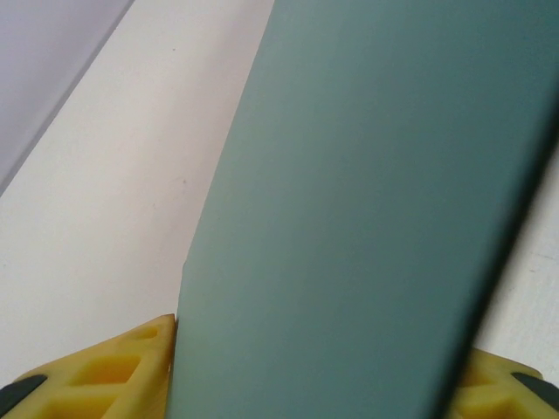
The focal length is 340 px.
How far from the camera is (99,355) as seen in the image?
2.76 inches

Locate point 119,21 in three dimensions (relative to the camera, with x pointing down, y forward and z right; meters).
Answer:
(-0.256, 0.462, -0.214)

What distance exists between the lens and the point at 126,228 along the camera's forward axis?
1.121 ft

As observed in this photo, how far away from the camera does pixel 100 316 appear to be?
320mm

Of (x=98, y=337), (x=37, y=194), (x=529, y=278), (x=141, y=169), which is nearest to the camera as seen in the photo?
(x=529, y=278)

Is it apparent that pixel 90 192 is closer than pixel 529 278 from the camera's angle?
No

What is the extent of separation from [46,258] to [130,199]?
0.12m

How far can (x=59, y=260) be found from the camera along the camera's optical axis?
0.36m

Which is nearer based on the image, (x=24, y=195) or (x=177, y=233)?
(x=177, y=233)

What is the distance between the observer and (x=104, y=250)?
34.3 centimetres

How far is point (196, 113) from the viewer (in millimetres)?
354

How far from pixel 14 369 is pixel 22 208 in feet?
0.60

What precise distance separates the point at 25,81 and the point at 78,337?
326 millimetres

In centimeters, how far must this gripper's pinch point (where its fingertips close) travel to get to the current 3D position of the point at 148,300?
25.0

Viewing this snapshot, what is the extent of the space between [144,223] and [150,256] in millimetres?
35

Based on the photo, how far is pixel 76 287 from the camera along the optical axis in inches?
13.44

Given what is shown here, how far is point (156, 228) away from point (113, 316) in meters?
0.09

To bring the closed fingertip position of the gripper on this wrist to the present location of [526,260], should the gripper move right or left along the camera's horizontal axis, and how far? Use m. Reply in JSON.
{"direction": "right", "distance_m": 0.160}

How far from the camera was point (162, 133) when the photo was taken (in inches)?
14.28

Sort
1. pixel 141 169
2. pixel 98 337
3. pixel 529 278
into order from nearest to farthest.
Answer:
pixel 529 278
pixel 98 337
pixel 141 169

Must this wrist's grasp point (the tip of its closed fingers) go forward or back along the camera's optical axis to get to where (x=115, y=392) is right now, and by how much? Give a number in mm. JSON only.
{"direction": "back", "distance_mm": 34}

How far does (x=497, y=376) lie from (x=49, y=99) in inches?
21.67

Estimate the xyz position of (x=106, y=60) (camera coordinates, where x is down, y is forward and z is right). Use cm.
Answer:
(-19.1, 43.6, -21.9)

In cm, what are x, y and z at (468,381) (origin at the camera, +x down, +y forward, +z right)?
(3.1, 6.2, 3.5)

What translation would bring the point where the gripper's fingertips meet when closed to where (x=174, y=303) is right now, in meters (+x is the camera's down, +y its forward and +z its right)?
(0.047, 0.205, -0.091)

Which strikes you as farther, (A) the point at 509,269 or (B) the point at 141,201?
(B) the point at 141,201

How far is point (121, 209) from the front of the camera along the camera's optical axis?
351 millimetres
